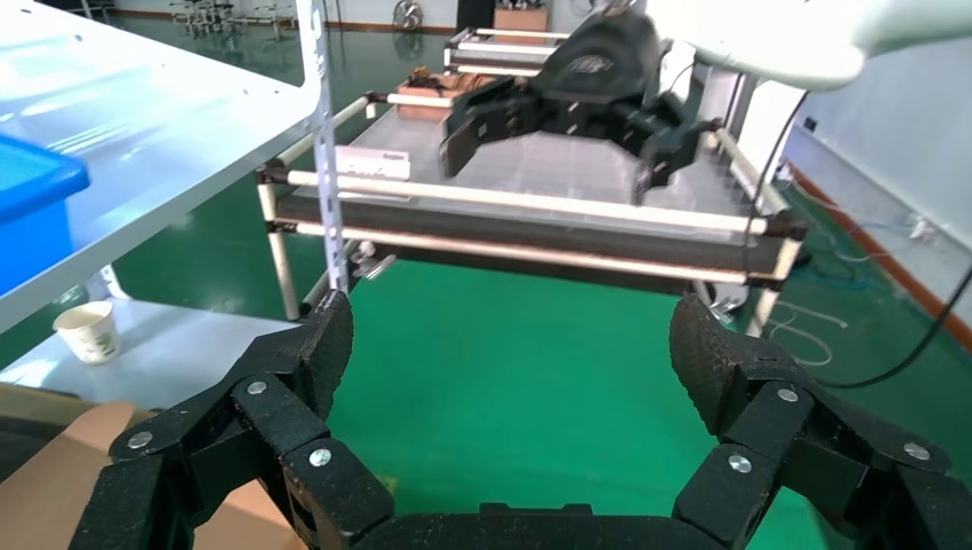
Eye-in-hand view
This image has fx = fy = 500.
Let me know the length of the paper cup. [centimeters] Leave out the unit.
9.3
